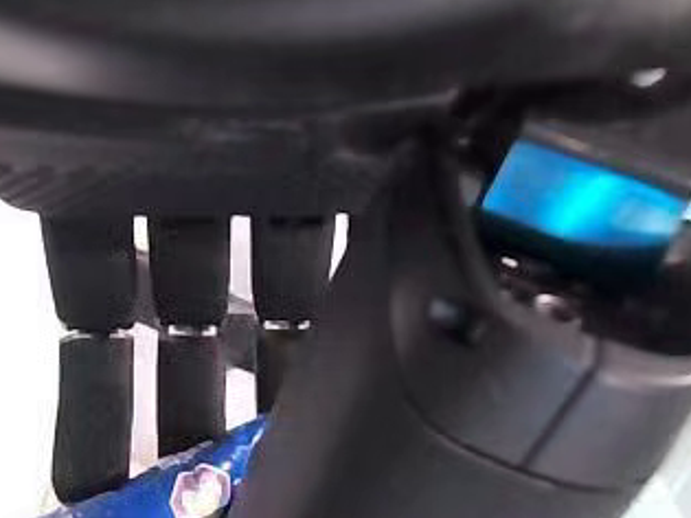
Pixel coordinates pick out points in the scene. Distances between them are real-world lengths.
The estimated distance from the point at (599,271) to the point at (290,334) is 8.9 cm.
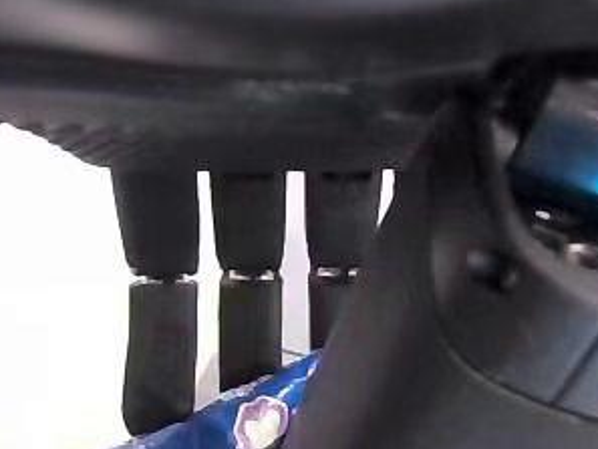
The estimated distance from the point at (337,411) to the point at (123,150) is 4.5 cm.
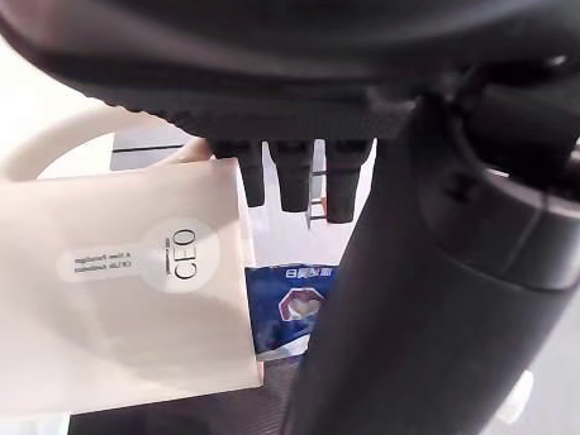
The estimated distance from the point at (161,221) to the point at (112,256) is 1.6 cm.
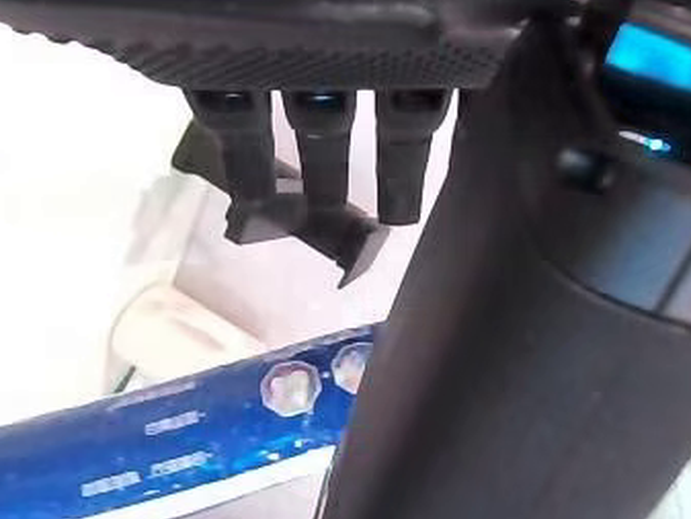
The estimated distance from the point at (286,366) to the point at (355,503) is 7.1 cm.
